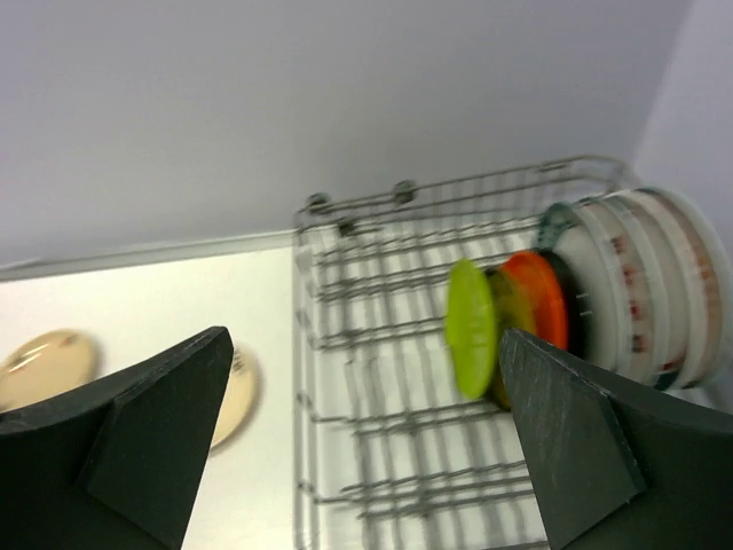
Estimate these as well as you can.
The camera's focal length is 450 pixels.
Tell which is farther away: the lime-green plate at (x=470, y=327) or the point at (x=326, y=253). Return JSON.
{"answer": "point at (x=326, y=253)"}
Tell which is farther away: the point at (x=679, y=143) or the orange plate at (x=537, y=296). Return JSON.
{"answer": "point at (x=679, y=143)"}
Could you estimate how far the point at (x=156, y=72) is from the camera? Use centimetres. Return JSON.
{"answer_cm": 51.1}
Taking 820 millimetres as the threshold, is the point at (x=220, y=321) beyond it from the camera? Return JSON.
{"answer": false}
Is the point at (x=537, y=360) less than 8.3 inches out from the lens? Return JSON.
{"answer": true}
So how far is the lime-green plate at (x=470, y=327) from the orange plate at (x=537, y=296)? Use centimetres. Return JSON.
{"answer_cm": 7.7}
